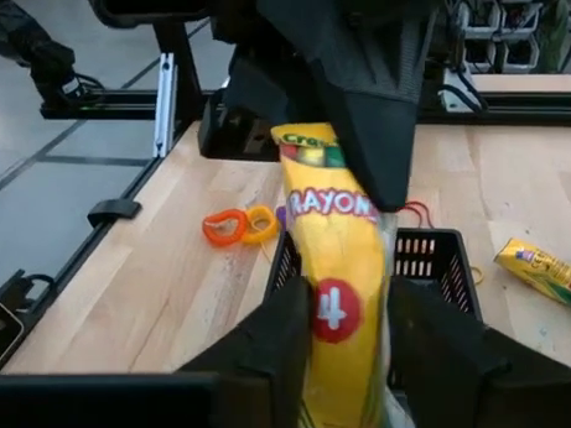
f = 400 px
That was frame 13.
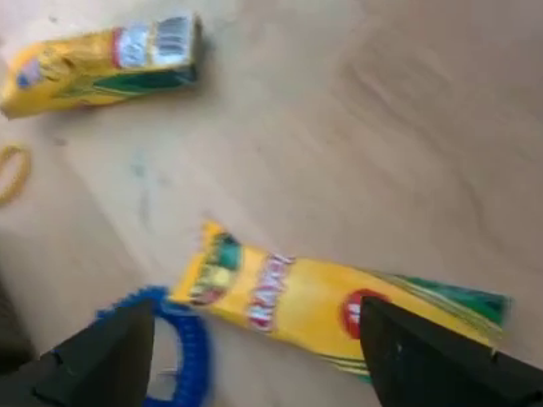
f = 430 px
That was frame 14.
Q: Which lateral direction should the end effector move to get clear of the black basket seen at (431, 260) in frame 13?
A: left
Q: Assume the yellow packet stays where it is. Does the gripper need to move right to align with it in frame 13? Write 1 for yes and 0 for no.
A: 1
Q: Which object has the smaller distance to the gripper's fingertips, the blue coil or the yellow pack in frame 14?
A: yellow pack
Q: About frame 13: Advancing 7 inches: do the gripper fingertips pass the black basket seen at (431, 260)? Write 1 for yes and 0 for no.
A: 0
